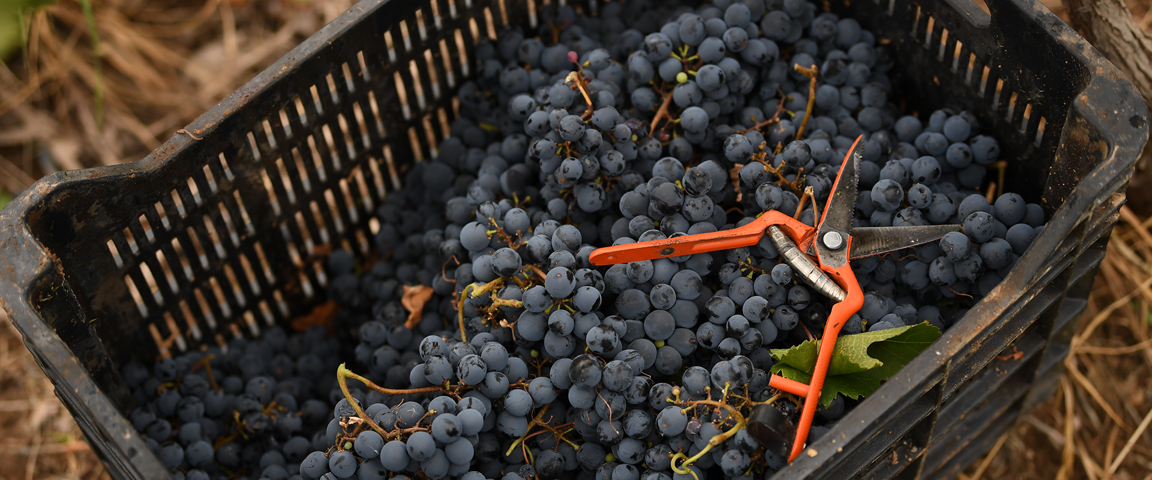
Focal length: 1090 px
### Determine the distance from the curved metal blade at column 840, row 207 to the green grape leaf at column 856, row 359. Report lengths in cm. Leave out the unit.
8.6

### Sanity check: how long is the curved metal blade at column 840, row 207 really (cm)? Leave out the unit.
7.3

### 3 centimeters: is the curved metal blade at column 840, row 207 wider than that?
no

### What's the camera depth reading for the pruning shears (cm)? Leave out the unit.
58.1

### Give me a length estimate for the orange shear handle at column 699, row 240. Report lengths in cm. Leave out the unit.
12.2

